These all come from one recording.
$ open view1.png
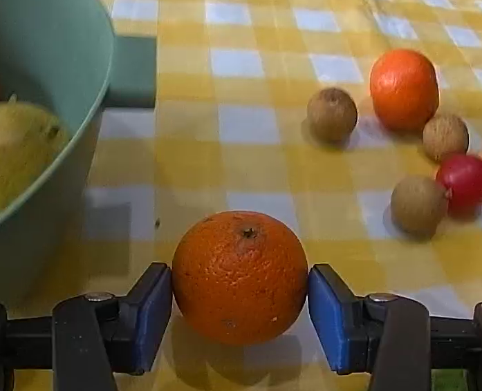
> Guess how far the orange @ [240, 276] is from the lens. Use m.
Approximately 0.14 meters.
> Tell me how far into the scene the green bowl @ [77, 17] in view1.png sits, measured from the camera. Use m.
0.19 meters.
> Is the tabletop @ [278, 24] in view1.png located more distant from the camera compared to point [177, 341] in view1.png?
Yes
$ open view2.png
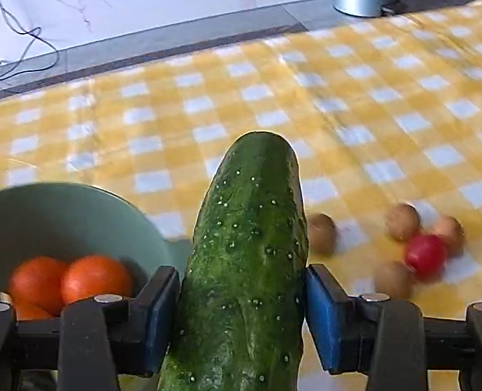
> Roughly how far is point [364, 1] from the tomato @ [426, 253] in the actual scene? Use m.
approx 1.54 meters
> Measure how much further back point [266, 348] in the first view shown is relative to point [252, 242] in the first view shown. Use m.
Point [266, 348] in the first view shown is 0.04 meters farther back.
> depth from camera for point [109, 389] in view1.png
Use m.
Roughly 0.07 meters from the viewpoint.
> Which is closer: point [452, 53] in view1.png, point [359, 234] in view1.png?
Going with point [359, 234] in view1.png.
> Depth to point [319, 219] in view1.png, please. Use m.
The depth is 0.23 meters.
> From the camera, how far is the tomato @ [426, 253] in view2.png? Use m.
It's 0.33 meters away.
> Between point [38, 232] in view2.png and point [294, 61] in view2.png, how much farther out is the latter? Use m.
Around 0.26 meters deeper.
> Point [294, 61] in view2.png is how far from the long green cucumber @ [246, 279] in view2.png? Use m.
I'd say 0.50 meters.
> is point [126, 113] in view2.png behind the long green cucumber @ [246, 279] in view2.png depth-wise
Yes
